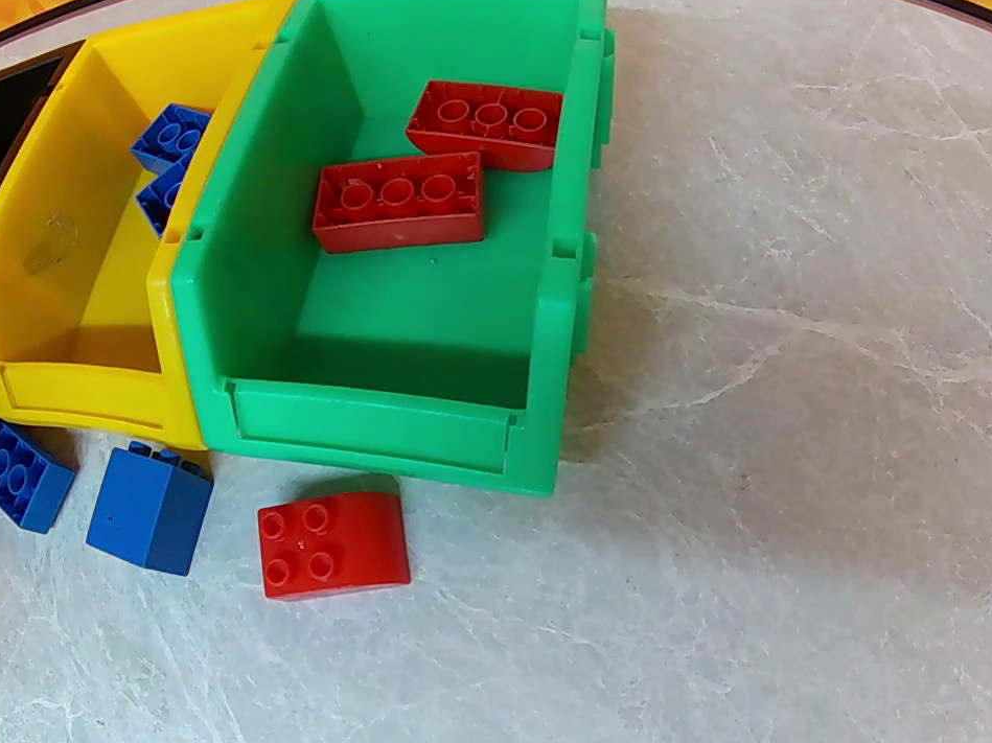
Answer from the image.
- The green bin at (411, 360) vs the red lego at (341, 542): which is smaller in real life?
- the red lego
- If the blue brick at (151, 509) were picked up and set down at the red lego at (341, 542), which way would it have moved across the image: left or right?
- right
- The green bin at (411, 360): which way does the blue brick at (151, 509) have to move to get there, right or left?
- right
